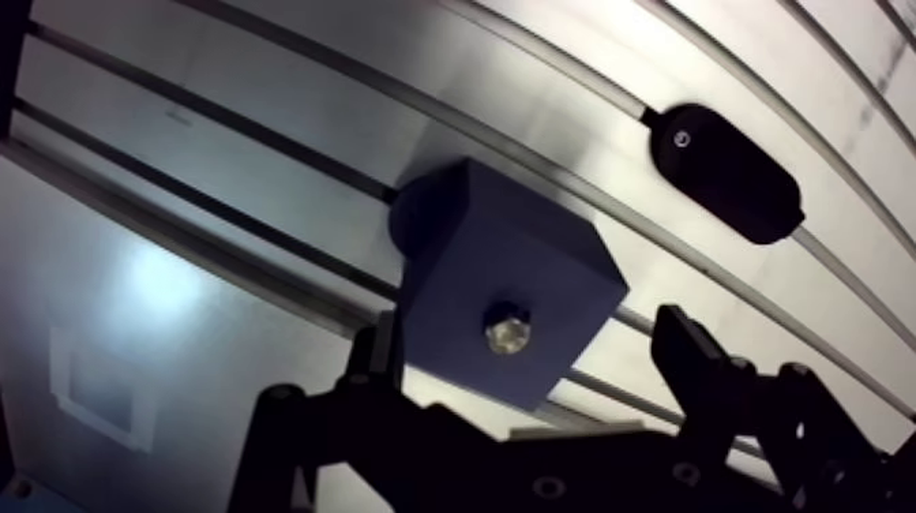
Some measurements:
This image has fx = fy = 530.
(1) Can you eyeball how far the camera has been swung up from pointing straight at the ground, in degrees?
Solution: 26
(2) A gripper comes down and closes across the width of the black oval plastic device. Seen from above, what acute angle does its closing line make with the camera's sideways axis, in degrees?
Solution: 62
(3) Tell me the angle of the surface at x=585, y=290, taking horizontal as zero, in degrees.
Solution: 2
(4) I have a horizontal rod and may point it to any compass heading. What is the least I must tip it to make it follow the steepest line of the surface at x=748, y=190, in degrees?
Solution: 6
